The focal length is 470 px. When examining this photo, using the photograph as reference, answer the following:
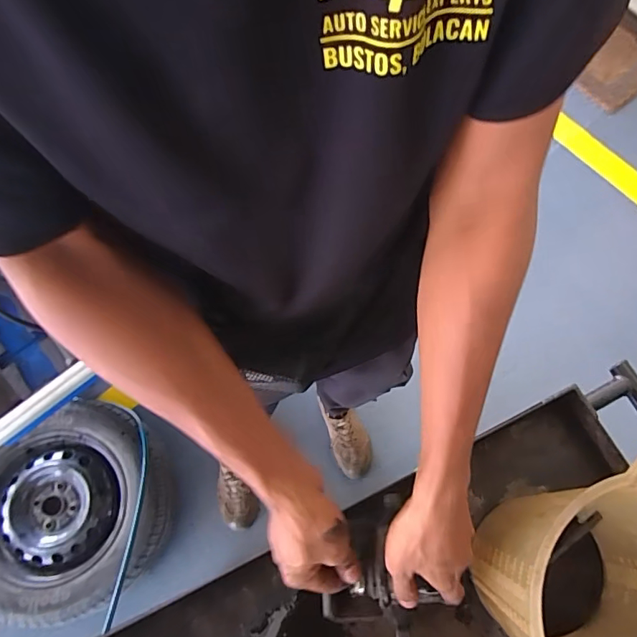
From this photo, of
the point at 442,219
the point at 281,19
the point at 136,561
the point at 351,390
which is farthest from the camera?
the point at 136,561

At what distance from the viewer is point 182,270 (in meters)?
0.375

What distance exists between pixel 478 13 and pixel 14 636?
1.653 metres

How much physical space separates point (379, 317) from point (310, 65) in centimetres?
29.2

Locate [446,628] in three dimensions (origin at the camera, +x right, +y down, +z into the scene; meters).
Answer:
(0.156, 0.377, 0.514)

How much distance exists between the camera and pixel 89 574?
1.142m

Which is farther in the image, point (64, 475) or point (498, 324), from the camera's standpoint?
point (64, 475)

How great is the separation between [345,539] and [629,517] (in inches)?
11.46

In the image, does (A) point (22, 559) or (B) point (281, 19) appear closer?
(B) point (281, 19)

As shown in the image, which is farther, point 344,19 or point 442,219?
point 442,219

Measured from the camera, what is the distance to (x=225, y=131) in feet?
0.780

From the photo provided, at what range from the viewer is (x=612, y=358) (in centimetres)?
142.0

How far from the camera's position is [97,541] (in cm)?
119.4

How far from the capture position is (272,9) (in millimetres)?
201

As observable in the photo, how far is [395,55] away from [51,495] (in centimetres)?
139.1

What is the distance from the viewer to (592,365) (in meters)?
1.432

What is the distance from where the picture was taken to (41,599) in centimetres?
112.9

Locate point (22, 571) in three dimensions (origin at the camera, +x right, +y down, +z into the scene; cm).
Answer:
(-73.8, 64.1, 115.9)

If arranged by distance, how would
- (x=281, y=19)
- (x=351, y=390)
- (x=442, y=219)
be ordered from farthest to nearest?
1. (x=351, y=390)
2. (x=442, y=219)
3. (x=281, y=19)

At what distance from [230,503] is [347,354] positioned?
940 millimetres

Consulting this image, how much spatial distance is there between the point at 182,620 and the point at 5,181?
0.506 meters

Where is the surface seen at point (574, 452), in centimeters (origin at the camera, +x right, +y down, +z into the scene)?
(33.6, 17.7, 57.1)

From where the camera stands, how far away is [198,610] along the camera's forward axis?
21.03 inches
